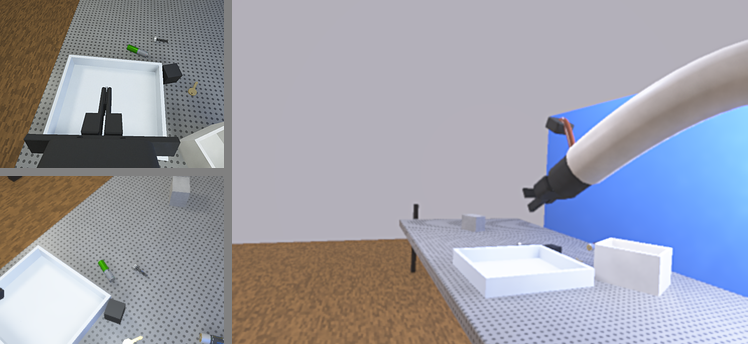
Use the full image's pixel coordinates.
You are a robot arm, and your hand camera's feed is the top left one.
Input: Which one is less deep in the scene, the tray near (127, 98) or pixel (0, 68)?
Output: tray near (127, 98)
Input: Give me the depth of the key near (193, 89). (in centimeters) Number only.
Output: 34.8
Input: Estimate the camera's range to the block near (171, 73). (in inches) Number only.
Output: 13.0
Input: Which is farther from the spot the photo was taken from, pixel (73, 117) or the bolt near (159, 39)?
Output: bolt near (159, 39)
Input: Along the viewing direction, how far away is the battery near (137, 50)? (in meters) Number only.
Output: 0.391
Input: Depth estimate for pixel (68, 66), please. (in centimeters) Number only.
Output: 34.2
